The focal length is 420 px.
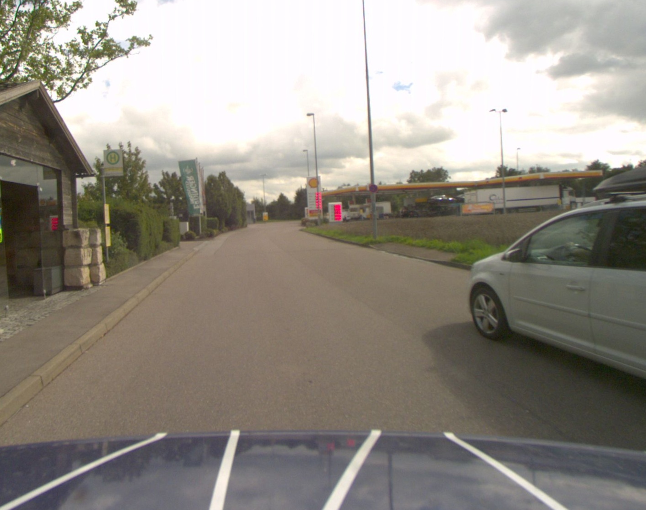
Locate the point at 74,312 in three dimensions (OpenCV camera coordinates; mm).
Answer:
(-4275, 1025, 6529)

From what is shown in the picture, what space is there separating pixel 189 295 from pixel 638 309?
24.1 ft

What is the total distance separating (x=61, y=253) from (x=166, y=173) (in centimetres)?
3620

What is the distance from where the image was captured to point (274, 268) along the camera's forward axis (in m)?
13.6

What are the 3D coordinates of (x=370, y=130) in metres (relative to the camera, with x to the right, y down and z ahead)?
(2.06, -5.89, 20.24)

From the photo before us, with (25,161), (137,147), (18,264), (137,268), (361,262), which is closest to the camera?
(25,161)

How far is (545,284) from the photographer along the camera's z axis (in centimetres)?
482

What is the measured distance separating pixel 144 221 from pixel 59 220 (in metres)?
4.78

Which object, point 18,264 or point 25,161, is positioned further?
point 18,264

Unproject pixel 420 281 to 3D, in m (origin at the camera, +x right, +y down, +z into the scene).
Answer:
(2.23, 0.63, 11.07)

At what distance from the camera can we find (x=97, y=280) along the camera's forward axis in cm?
842

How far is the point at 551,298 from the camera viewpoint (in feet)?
15.1

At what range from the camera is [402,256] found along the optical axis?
16.8 m

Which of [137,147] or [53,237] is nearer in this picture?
[53,237]

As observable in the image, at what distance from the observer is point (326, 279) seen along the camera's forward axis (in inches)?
447

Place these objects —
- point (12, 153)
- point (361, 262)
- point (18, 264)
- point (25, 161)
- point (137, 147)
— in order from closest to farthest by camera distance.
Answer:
point (12, 153), point (25, 161), point (18, 264), point (361, 262), point (137, 147)

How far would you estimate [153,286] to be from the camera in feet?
30.8

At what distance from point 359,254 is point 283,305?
10.2m

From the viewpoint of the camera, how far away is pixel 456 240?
16357mm

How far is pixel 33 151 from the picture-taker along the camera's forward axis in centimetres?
649

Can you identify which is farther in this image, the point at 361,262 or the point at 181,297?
the point at 361,262

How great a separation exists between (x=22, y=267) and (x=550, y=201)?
238 ft

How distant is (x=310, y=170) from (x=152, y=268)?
58.5 m
